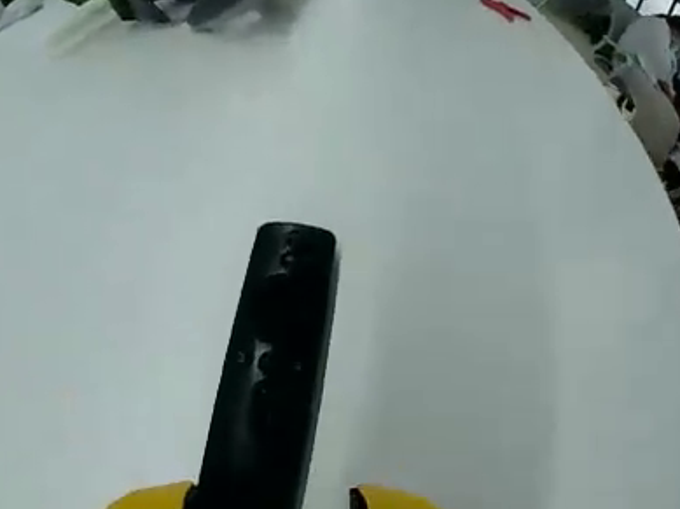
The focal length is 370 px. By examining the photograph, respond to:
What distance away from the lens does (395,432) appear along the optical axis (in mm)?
142

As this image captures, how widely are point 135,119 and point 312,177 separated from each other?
0.141 meters

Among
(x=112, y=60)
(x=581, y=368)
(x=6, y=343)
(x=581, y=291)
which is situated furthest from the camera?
(x=112, y=60)

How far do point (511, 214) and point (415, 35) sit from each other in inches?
9.48

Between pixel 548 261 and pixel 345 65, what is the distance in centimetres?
21.5

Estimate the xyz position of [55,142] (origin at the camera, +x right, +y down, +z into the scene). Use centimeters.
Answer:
(-21.0, -9.5, 21.1)

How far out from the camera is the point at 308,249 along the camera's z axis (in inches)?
5.75

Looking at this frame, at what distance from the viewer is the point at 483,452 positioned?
141 mm

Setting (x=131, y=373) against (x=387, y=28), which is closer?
(x=131, y=373)

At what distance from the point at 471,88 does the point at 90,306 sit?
13.06 inches

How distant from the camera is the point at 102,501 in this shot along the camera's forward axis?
0.105 meters

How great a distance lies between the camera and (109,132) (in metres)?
0.218

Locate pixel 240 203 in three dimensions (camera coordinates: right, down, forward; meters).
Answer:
(-0.053, -0.028, 0.193)

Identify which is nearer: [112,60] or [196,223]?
[196,223]

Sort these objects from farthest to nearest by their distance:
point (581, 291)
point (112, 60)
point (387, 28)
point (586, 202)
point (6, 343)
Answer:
point (387, 28) → point (112, 60) → point (586, 202) → point (581, 291) → point (6, 343)

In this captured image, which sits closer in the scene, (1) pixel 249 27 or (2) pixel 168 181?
(2) pixel 168 181

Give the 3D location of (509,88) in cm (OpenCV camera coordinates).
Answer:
(17.1, -16.5, 31.1)

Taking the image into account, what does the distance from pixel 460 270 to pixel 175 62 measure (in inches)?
11.12

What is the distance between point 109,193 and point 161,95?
0.337 feet

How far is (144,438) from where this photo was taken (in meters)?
0.124

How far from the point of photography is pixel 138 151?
20.8cm

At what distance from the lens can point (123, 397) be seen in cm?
13.1

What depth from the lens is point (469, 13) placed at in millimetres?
429
